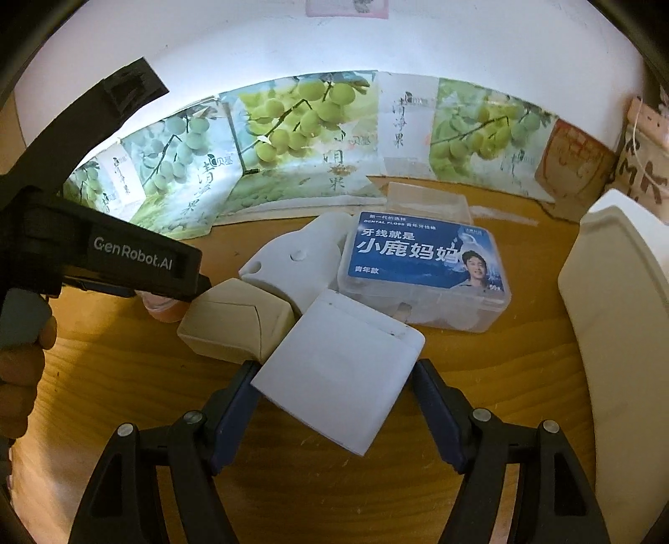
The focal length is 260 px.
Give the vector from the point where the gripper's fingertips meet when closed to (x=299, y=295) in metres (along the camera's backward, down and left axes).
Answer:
(-0.001, -0.037, 0.021)

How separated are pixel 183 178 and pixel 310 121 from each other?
0.17m

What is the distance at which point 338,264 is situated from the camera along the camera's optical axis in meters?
0.14

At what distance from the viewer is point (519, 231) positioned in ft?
0.60

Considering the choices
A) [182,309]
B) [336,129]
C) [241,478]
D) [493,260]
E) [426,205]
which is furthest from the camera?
[336,129]

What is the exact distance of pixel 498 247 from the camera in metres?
0.17

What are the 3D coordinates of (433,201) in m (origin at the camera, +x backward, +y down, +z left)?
(-0.199, -0.080, -0.080)

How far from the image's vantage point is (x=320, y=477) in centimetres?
9.5

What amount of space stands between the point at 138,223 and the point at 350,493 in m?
0.33

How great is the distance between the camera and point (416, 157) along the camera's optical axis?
0.25 metres

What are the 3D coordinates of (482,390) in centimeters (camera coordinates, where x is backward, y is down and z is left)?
(-11.4, 4.9, -7.5)

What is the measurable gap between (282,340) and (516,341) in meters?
0.13

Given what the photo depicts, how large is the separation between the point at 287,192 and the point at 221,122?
0.374 ft

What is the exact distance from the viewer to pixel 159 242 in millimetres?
85

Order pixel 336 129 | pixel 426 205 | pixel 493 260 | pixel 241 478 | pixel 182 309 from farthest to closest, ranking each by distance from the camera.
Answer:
pixel 336 129, pixel 426 205, pixel 182 309, pixel 493 260, pixel 241 478

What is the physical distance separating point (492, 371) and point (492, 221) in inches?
5.44

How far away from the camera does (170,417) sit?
11.0 cm

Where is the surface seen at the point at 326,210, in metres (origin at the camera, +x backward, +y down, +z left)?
(-0.202, -0.070, 0.010)

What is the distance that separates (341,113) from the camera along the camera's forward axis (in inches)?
8.21

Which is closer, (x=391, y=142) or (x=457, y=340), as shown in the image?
(x=457, y=340)

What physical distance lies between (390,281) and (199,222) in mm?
189

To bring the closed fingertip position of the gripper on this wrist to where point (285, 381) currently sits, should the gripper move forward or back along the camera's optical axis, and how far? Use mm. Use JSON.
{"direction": "back", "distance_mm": 31}

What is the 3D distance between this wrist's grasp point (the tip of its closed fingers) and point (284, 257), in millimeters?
69

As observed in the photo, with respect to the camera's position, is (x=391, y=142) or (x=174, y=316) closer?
(x=174, y=316)

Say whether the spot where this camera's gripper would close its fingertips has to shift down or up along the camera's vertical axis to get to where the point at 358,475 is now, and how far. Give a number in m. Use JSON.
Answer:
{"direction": "down", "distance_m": 0.044}

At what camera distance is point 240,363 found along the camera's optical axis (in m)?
0.12

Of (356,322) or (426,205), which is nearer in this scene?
(356,322)
